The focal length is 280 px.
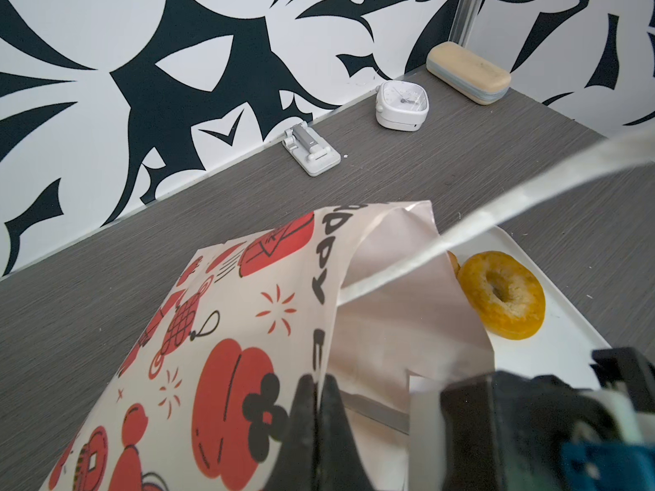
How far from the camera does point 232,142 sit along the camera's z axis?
1.649 feet

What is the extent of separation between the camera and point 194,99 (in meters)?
0.419

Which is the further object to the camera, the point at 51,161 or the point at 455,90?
the point at 455,90

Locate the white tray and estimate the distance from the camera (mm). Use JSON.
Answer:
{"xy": [553, 355], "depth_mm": 332}

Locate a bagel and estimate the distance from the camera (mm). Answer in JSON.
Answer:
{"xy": [501, 293], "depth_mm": 346}

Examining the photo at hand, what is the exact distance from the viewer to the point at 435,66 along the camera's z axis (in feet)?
1.940

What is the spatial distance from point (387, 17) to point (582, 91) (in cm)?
40.4

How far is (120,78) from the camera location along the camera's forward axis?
34.7 centimetres

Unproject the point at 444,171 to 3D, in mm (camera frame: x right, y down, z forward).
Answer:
(194, -117, 476)

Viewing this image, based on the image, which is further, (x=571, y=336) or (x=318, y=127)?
(x=318, y=127)

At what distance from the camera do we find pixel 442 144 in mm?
508

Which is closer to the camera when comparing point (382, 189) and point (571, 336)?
point (571, 336)

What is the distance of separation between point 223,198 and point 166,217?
0.308 ft

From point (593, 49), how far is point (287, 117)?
0.568 metres

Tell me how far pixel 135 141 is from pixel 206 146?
0.353 feet

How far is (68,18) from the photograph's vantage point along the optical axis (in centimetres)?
28.7

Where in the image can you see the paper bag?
[250, 319]

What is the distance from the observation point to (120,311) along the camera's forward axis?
35.9 centimetres

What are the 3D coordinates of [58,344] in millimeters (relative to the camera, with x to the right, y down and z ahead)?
(-340, 116, 338)

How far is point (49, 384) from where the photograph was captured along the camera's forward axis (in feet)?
1.036
